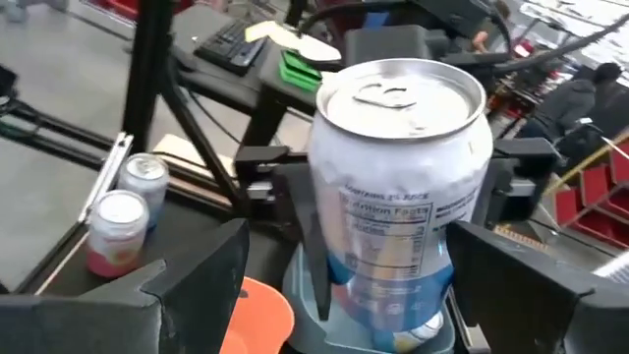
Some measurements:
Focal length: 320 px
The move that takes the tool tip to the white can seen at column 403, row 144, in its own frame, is one centimetre to the right, three centimetres up and one centimetre back.
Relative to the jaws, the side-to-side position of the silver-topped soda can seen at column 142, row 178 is twenty-five centimetres to the left.
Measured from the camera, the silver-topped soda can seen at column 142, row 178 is forty-four centimetres away.
